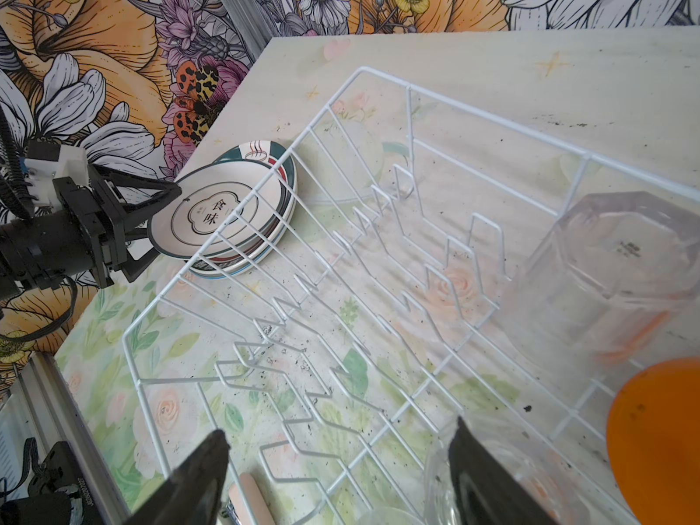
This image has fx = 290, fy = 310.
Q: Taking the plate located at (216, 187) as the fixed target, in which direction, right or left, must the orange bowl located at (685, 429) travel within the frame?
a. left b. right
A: a
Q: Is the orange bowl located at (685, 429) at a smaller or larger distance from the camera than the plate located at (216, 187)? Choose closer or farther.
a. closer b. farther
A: a
